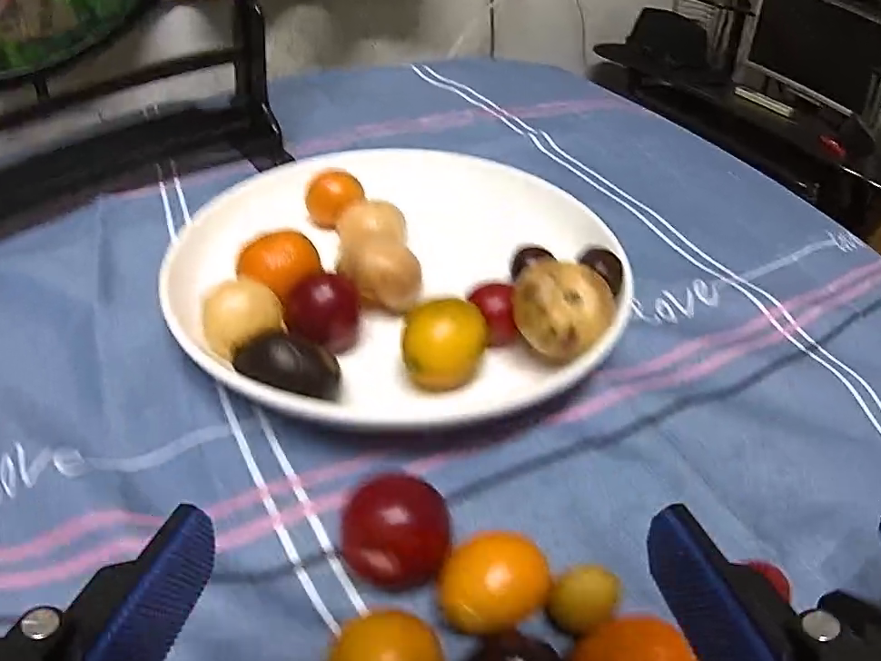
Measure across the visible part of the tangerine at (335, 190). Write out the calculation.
Physical size ≈ 3.7 cm
Opposite edges: (309, 215), (351, 176)
Size in the image = √((351 - 309)² + (215 - 176)²) = 57 px
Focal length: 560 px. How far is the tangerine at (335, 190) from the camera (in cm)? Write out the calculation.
Depth = focal length × physical size / size in the image = 560 × 3.7 / 57 = 36.4 cm
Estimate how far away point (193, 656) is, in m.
0.16
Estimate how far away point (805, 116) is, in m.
0.96
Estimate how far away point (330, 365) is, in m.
0.23
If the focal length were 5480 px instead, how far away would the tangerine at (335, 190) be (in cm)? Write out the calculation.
Depth = focal length × physical size / size in the image = 5480 × 3.7 / 57 = 355.7 cm
